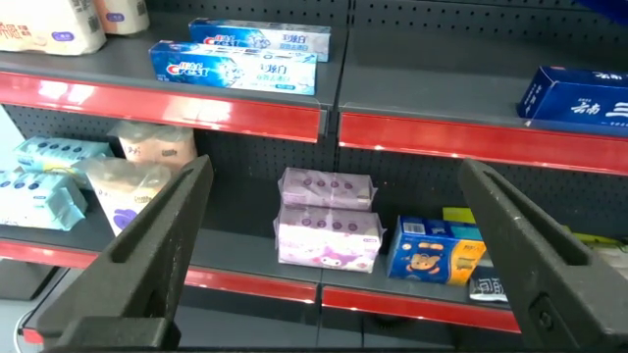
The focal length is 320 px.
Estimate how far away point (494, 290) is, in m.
0.611
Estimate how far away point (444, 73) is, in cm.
45.2
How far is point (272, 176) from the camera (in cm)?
85.1
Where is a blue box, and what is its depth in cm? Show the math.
Location: (439, 248)
Endpoints: (392, 246), (481, 256)
Size in the image = sqrt((481 - 392)^2 + (256 - 246)^2) = 90 px
Physical size: about 16.6 cm
Depth = focal length * physical size / size in the image = 320 * 16.6 / 90 = 59.0 cm
